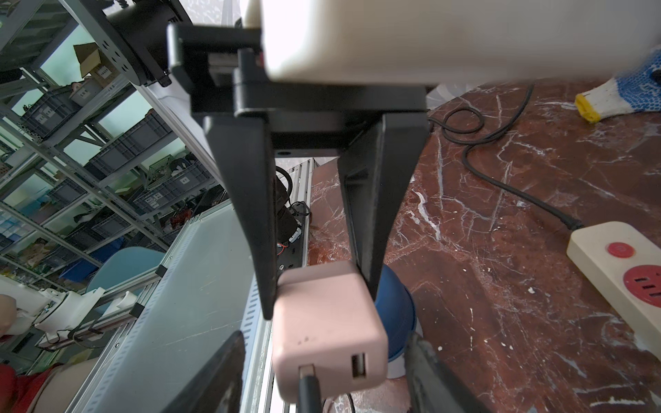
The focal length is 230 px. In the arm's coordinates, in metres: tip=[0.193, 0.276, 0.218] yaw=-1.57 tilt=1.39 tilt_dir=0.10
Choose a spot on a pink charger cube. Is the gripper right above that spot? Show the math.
Pink charger cube: at (321, 321)
Spot straight below the gripper: (324, 340)
Error right in the picture ≈ 0.006 m
Error up in the picture ≈ -0.001 m
Picture right, in the arm's axes = (cos(yaw), sin(yaw)) = (cos(-1.57), sin(-1.57)) = (0.001, -1.000)
Picture up, in the arm's axes = (-sin(yaw), cos(yaw)) = (1.000, 0.001)
Move = error right × picture right + error up × picture up = 0.006 × (0.001, -1.000) + (-0.001) × (1.000, 0.001) = (-0.001, -0.006) m
Goal = tip + move = (0.193, 0.276) + (-0.001, -0.006) = (0.192, 0.270) m
Distance to move = √((-0.001)² + (-0.006)²) = 0.006 m
Lined up (within 0.02 m)? 0.006 < 0.02, so yes
